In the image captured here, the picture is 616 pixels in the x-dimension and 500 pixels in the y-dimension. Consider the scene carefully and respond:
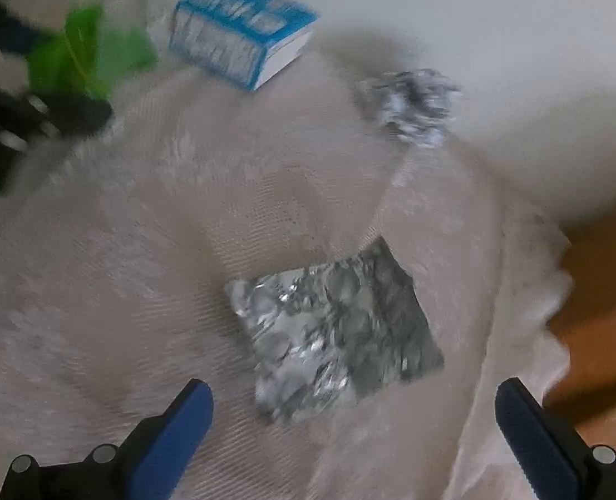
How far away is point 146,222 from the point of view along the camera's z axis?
0.527ft

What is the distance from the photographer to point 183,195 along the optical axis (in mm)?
173

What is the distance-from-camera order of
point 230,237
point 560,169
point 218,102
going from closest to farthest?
point 230,237 < point 218,102 < point 560,169

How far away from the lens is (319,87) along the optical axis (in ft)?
0.773

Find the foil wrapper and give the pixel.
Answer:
(331, 331)

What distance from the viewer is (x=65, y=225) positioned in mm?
145

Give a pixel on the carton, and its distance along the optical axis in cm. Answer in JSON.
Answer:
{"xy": [237, 31], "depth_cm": 17.0}

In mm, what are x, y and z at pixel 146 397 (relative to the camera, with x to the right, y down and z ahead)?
(-75, 63, 132)

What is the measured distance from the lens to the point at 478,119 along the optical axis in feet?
0.798

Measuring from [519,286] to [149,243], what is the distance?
0.264 m

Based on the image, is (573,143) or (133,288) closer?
(133,288)

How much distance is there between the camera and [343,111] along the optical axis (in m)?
0.234

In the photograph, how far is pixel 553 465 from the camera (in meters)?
0.056

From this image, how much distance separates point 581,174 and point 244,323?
28.6 cm

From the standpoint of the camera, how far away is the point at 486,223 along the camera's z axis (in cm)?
25.0

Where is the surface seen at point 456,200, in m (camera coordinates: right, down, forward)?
(0.113, -0.040, 0.245)

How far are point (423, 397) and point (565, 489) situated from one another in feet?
0.434

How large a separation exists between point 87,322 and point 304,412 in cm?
11.4

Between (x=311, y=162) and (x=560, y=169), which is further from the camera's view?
(x=560, y=169)
